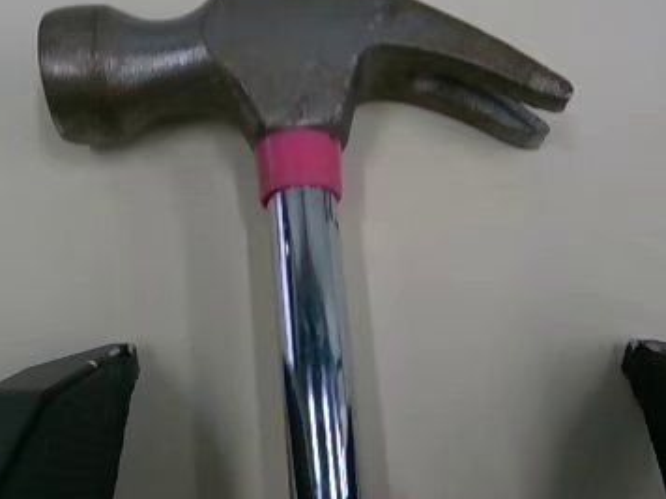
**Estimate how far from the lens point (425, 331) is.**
10.5 cm

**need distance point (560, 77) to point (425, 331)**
4.1 cm

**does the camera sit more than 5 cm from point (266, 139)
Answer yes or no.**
Yes

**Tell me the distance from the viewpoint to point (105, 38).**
10.3 cm

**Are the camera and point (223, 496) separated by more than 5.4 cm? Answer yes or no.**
Yes

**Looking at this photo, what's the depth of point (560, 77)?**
10.7 cm

